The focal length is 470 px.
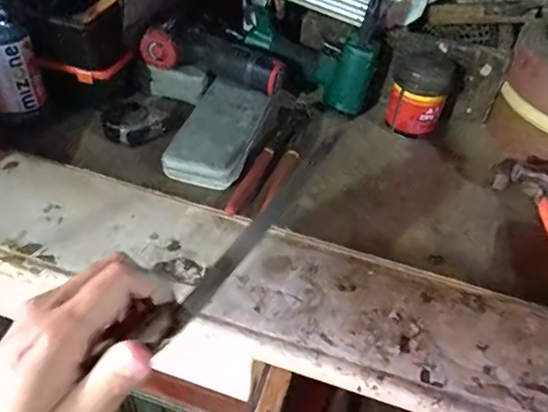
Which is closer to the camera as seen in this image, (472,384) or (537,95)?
(472,384)

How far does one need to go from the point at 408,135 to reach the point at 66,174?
43.7cm

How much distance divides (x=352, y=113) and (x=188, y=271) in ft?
1.086

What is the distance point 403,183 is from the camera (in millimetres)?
570

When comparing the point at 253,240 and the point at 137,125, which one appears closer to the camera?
the point at 253,240

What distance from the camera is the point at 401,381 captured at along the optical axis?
0.402 m

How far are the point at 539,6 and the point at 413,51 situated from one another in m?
0.163

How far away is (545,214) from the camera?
0.521 m

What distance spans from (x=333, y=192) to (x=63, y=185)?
31.4 cm

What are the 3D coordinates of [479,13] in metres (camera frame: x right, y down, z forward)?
(0.277, -0.259, 0.632)

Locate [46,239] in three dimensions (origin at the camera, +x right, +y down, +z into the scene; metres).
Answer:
(-0.236, 0.035, 0.487)

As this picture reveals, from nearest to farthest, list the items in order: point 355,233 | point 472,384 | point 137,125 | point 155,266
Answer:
1. point 472,384
2. point 155,266
3. point 355,233
4. point 137,125

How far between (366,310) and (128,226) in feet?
0.872

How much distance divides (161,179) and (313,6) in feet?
1.024

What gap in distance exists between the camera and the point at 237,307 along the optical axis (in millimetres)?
441

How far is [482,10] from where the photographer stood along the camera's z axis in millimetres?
629

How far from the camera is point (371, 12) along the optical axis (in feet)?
1.841

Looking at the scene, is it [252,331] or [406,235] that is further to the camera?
[406,235]

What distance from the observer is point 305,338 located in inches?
16.69

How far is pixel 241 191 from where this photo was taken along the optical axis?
0.533 metres

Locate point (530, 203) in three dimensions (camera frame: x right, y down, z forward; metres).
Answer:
(0.295, -0.002, 0.540)

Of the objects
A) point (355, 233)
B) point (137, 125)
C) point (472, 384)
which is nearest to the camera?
point (472, 384)

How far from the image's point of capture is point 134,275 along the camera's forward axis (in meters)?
0.249
